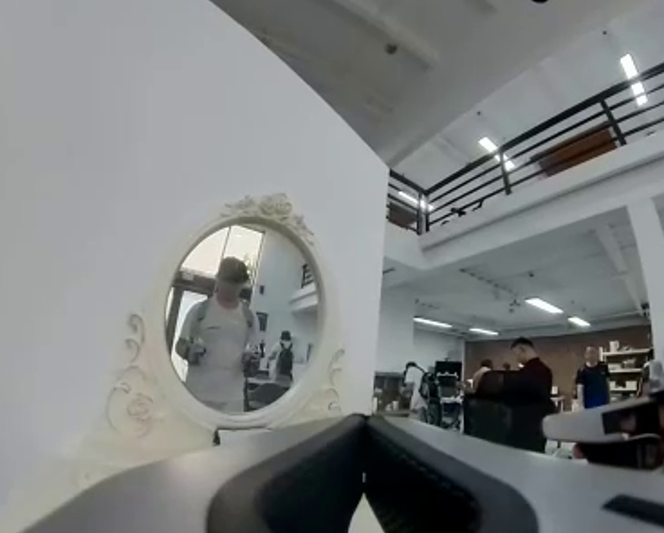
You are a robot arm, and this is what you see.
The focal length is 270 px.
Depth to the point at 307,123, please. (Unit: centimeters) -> Around 106.0 centimeters
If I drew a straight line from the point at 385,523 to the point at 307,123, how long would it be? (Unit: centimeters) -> Around 120.3 centimeters
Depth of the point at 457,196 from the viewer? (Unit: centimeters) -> Around 345.6 centimeters
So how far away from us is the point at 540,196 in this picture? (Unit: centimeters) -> Around 211.9 centimeters
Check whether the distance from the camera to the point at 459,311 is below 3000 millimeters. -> No
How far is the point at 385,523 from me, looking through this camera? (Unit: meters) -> Around 0.079 meters
